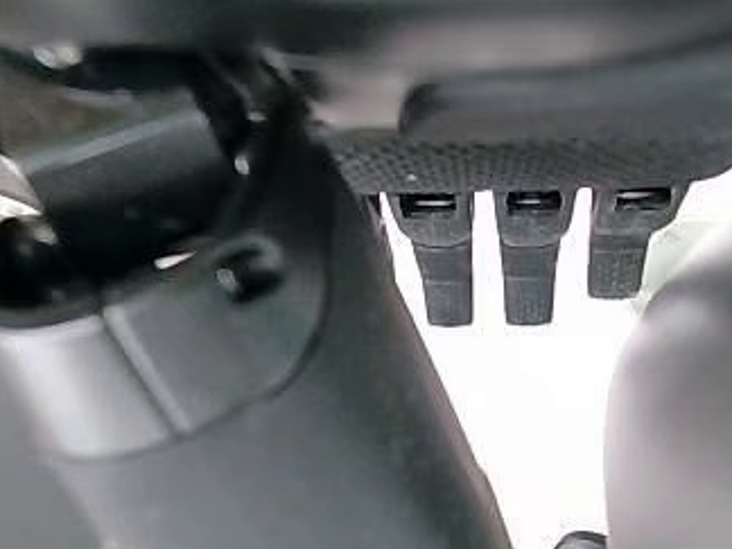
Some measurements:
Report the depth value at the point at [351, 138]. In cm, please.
About 7.3 cm.
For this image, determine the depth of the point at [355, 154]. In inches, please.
I'd say 3.3 in.
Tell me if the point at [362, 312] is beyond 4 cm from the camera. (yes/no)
yes
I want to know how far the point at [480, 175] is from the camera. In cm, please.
Its depth is about 9.2 cm.
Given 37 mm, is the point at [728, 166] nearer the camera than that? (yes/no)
no
